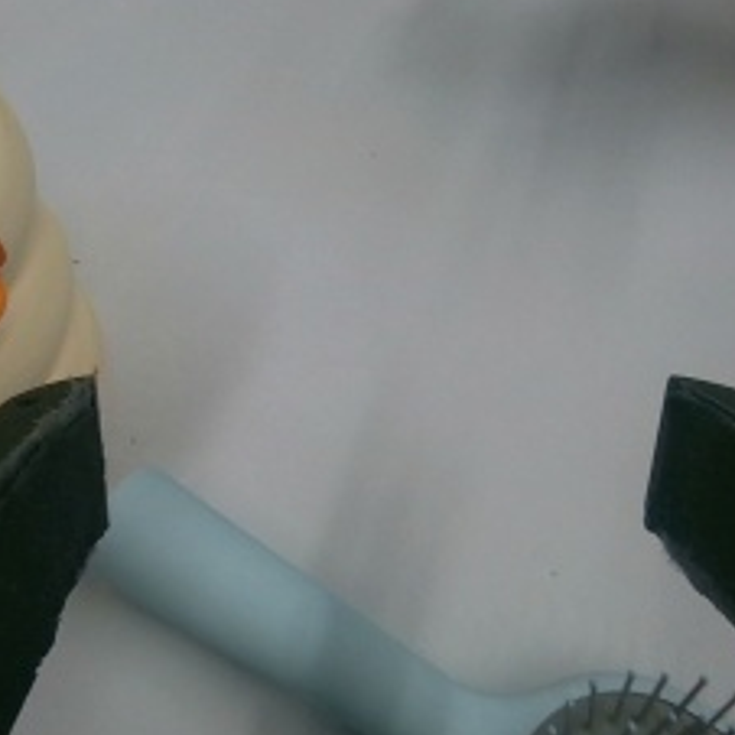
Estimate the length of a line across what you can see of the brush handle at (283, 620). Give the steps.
Real size ≈ 2.5 cm
Opposite edges: (251, 668), (311, 579)
Apparent size = √((311 − 251)² + (668 − 579)²) = 107 px
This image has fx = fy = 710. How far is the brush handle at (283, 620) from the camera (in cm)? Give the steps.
Distance = focal length × real size ÷ apparent size = 710 × 2.5 ÷ 107 = 16.6 cm
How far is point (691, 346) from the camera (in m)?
0.24
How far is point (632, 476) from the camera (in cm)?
21.1
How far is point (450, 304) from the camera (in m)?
0.25
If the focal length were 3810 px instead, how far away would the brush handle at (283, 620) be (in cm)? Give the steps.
Distance = focal length × real size ÷ apparent size = 3810 × 2.5 ÷ 107 = 89.0 cm
